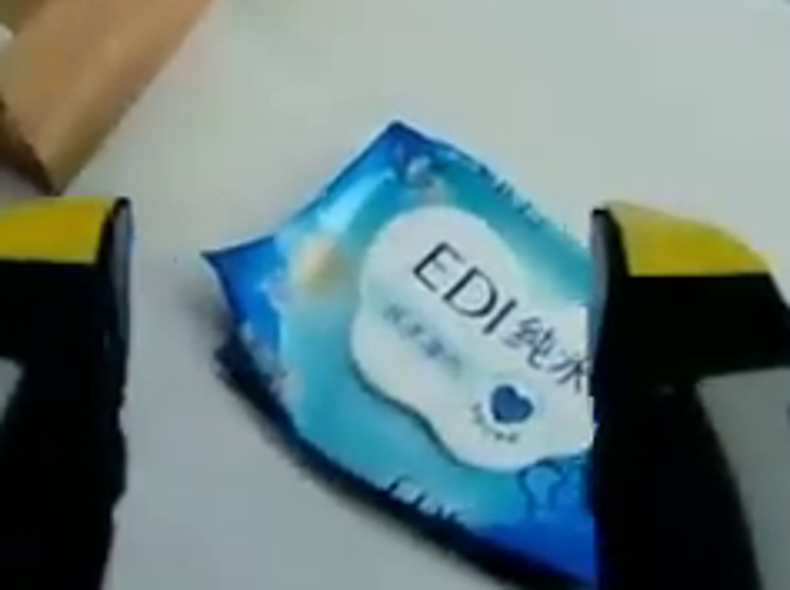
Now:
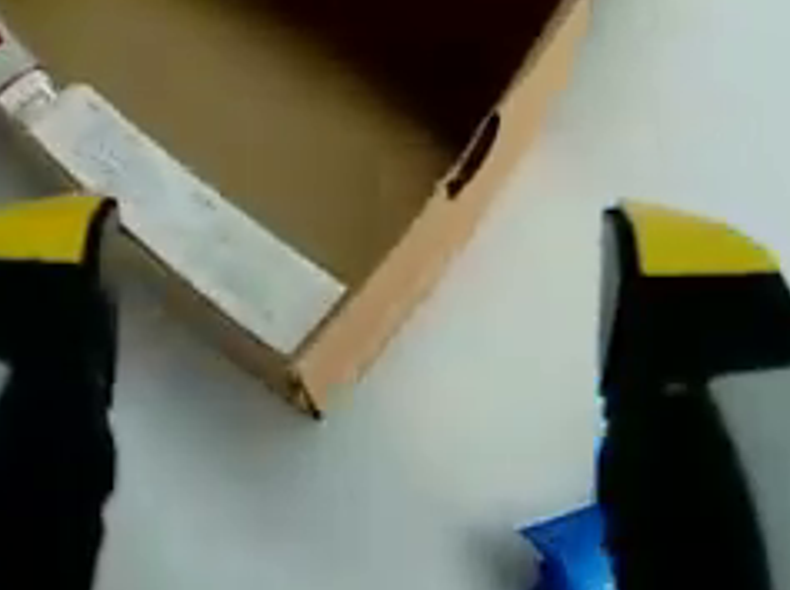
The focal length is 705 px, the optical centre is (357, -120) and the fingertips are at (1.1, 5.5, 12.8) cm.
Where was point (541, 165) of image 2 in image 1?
[229, 5]
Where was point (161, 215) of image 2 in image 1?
out of view
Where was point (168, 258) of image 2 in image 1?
out of view
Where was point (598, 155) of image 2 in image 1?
out of view
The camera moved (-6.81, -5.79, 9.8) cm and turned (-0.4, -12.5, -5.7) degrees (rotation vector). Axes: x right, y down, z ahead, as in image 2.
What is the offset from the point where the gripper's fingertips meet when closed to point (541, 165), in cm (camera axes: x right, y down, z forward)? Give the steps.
Same point in image 1: (229, 5)
Lens distortion: too large to triangulate
Estimated depth ~ 27.0 cm
Right of the camera ~ 7.7 cm
Down from the camera ~ 11.9 cm
From the fingertips = (right, down, depth) - fingertips = (7.7, 11.9, 27.0) - (1.1, 5.5, 12.8) = (6.6, 6.4, 14.2) cm
Would closing now pinch that exact spot? no
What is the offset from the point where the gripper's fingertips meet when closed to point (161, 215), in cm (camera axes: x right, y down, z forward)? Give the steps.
Same point in image 1: out of view, so can't triangulate
Estimated depth ~ 18.6 cm
Right of the camera ~ -5.8 cm
Down from the camera ~ 9.9 cm
From the fingertips = (right, down, depth) - fingertips = (-5.8, 9.9, 18.6) - (1.1, 5.5, 12.8) = (-6.9, 4.4, 5.8) cm
Would closing now pinch that exact spot? no
